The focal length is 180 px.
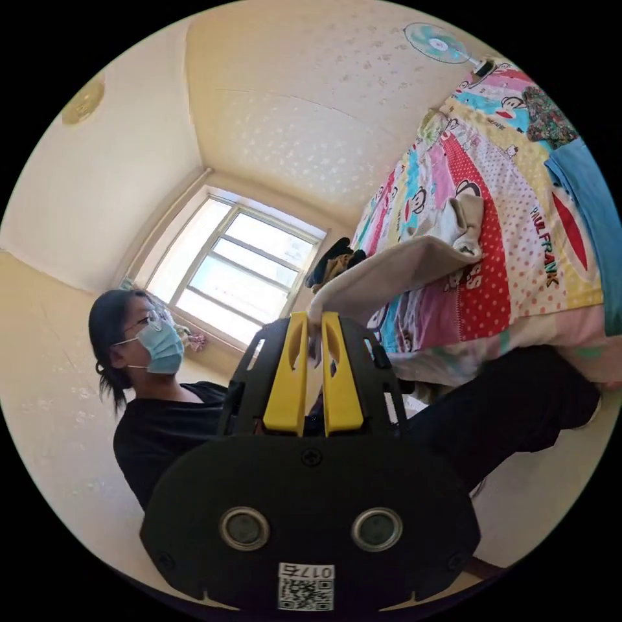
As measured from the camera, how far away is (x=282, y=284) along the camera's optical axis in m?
2.269

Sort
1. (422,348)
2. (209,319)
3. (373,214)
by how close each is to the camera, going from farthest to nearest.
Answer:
(209,319)
(373,214)
(422,348)

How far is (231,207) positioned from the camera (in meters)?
2.361

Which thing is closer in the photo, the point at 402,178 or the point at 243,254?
the point at 402,178

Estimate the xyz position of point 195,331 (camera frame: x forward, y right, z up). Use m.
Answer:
(1.822, -1.301, -0.147)

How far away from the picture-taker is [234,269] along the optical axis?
2230 mm

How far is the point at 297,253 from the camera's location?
239.1cm

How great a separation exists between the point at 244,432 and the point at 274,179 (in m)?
2.843

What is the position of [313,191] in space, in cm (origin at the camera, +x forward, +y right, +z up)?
(202.8, 4.3, 164.6)

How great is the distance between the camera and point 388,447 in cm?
4.5

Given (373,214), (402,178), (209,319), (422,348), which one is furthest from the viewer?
(209,319)

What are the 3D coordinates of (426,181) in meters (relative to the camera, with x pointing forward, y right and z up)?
(0.619, 0.558, 0.662)

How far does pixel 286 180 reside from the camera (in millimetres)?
2008

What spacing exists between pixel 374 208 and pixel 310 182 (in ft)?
3.328

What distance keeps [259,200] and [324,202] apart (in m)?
0.923

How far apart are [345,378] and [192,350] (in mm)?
2135

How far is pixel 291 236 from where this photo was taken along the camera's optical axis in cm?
242.5

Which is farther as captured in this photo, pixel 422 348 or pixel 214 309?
pixel 214 309

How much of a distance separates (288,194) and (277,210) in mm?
319

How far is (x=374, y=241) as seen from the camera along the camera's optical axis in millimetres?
1043

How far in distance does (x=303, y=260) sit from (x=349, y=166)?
130.5 cm

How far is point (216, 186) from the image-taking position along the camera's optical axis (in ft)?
7.043

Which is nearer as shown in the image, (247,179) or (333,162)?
(333,162)
